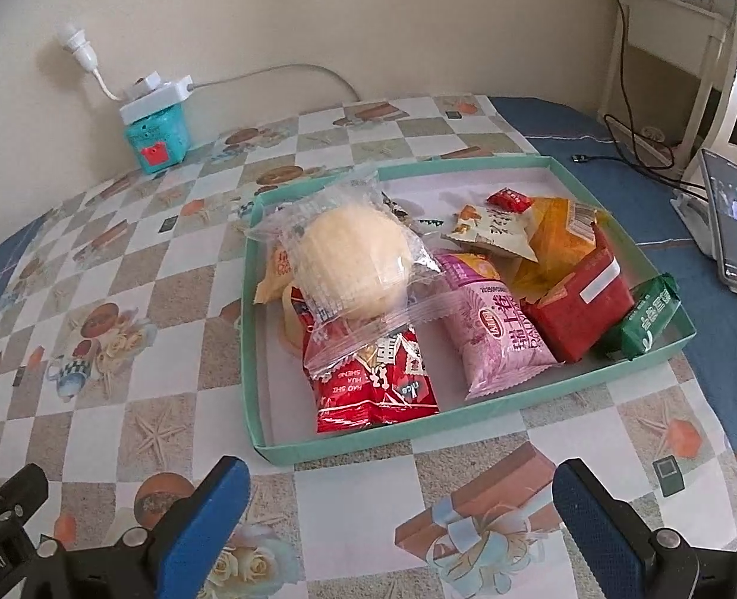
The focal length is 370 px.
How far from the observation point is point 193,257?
31.5 centimetres

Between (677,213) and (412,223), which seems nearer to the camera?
(412,223)

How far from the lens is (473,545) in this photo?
0.473 ft

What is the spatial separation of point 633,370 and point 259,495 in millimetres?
244

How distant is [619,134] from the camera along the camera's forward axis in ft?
1.501

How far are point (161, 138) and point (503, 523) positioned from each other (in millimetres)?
587

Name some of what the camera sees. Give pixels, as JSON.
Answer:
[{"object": "tray", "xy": [273, 445]}]

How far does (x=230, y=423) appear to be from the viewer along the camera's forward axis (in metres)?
0.205

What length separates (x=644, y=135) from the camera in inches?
20.18

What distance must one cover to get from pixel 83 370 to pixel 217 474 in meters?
0.263

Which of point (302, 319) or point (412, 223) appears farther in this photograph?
point (412, 223)

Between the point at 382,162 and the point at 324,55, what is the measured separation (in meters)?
0.251

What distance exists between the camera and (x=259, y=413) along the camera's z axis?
0.195m

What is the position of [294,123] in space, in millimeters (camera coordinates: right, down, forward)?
(-112, -263, 492)

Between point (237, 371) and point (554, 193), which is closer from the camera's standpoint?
point (237, 371)

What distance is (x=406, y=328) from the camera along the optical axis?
186 millimetres

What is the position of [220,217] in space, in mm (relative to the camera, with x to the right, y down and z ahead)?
(-153, -88, 351)

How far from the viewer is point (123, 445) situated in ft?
0.652
